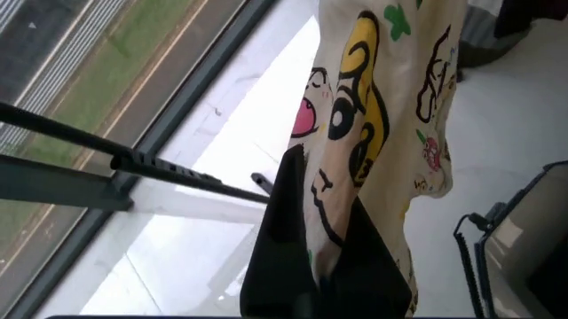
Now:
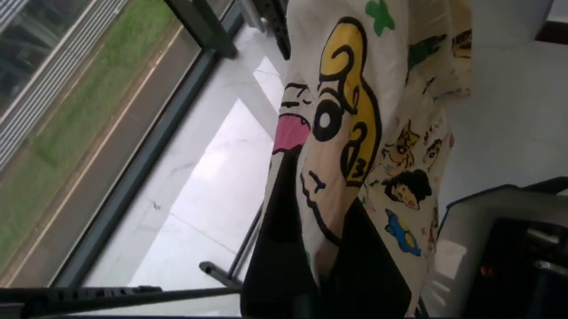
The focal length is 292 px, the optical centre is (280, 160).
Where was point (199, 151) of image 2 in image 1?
[263, 64]
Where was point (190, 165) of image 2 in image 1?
[253, 77]
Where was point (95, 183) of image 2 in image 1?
[162, 80]
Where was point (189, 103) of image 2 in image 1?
[260, 9]
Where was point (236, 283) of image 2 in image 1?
hidden
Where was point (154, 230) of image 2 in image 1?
[212, 136]
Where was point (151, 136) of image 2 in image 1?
[218, 40]
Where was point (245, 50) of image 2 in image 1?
out of view
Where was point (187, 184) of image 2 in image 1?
[248, 96]
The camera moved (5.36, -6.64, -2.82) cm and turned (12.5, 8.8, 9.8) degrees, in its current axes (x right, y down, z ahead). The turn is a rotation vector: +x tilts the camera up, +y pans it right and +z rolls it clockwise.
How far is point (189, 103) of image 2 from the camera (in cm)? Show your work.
In image 1: (260, 9)
Lens distortion: small
Without the rotation = (260, 9) rotated by (-12.5, -8.8, -9.8) degrees = (199, 88)
Disparity in y = 88 - 103 = -15 px
Pixels from centre = 88 - 160 = -72 px
Depth = (focal length × move down - pixels from centre × move ahead) / disparity = (292 × (-6.64) - (-72) × (-2.82)) / (-15) = (-1938.88 - 203.04) / (-15) = -2141.92 / (-15) = 142.8 cm
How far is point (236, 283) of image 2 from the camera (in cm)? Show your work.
In image 1: hidden, so can't triangulate
Depth ≈ 106.1 cm
